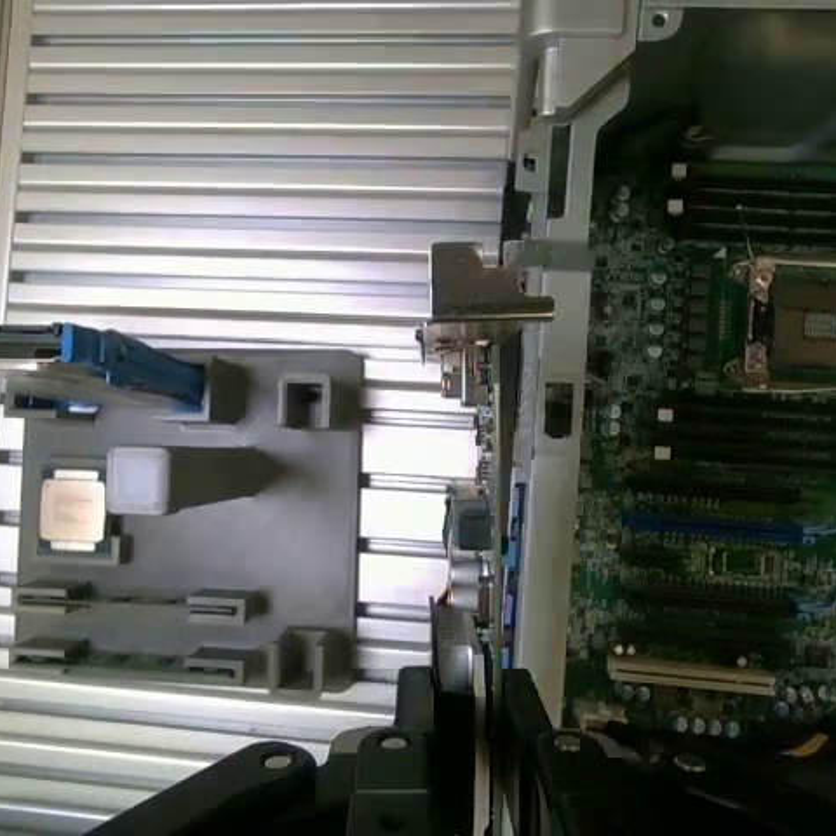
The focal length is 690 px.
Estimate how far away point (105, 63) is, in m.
0.45
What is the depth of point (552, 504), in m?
0.24
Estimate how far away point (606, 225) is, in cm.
39.1
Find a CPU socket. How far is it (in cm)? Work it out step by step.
Location: (828, 323)
Edge pixels: (822, 389), (827, 261)
Size in pixels = √((827 − 822)² + (389 − 261)²) = 128 px
Actual size ≈ 7.2 cm
Distance from the camera = focal length × actual size / size in pixels = 690 × 7.2 / 128 = 38.8 cm
